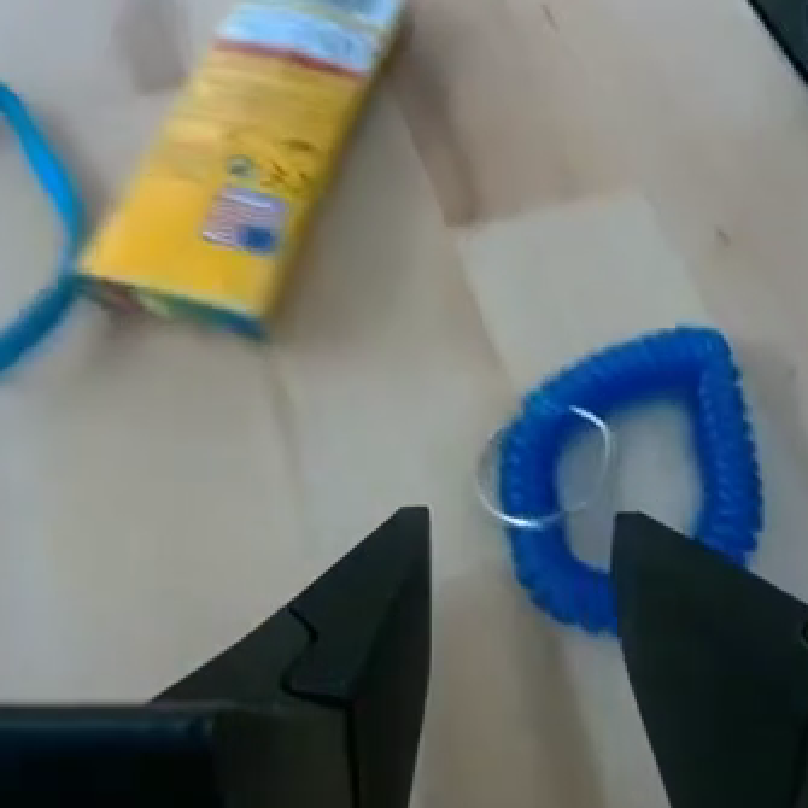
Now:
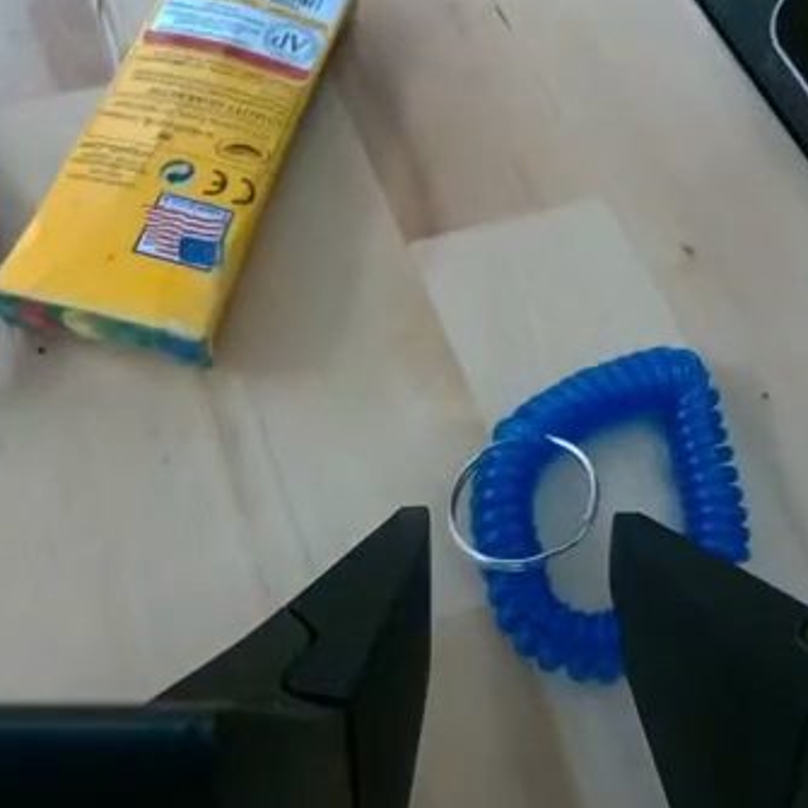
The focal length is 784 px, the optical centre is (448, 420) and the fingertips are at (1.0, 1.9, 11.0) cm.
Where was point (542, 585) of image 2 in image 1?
[560, 544]
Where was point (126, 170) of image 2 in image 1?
[196, 166]
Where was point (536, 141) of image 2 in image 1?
[577, 133]
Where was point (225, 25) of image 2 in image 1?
[287, 32]
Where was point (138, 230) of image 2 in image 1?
[205, 219]
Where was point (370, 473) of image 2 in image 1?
[410, 440]
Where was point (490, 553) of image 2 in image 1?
[513, 513]
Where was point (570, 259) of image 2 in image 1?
[604, 244]
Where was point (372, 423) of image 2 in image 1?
[412, 393]
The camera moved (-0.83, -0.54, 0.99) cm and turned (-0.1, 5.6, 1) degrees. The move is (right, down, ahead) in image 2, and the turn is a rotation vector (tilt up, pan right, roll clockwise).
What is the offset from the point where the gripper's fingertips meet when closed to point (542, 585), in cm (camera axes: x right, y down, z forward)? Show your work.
In image 1: (560, 544)
Lens distortion: small
Corrected for the turn = (560, 544) rotated by (0.1, -5.6, -1) degrees = (485, 540)
Disparity in x = 485 − 542 = -57 px
Pixels from centre = 485 − 448 = 37 px
Depth = (focal length × move right − pixels from centre × move ahead) ÷ disparity = (784 × (-0.83) − 37 × 0.99) ÷ (-57) = (-650.72 − 36.63) ÷ (-57) = -687.35 ÷ (-57) = 12.1 cm
Right of the camera = (x − centre x) × depth ÷ focal length = (542 − 448) × 12.1 ÷ 784 = 1.5 cm
Down from the camera = (y − centre y) × depth ÷ focal length = (585 − 420) × 12.1 ÷ 784 = 2.5 cm
Offset = (right, down, depth) − fingertips = (1.5, 2.5, 12.1) − (1.0, 1.9, 11.0) = (0.5, 0.6, 1.1) cm
Would closing now pinch that exact spot? maybe
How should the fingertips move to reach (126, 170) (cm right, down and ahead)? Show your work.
In image 1: (196, 166)
Lens distortion: small
Corrected for the turn = (196, 166) rotated by (0.1, -5.6, -1) degrees = (104, 160)
Disparity in x = 104 − 126 = -22 px
Pixels from centre = 104 − 448 = -344 px
Depth = (focal length × move right − pixels from centre × move ahead) ÷ disparity = (784 × (-0.83) − (-344) × 0.99) ÷ (-22) = (-650.72 − (-340.56)) ÷ (-22) = -310.16 ÷ (-22) = 14.1 cm
Right of the camera = (x − centre x) × depth ÷ focal length = (126 − 448) × 14.1 ÷ 784 = -5.8 cm
Down from the camera = (y − centre y) × depth ÷ focal length = (170 − 420) × 14.1 ÷ 784 = -4.5 cm
Offset = (right, down, depth) − fingertips = (-5.8, -4.5, 14.1) − (1.0, 1.9, 11.0) = (-6.8, -6.4, 3.1) cm
Would closing now pinch that exact spot? no
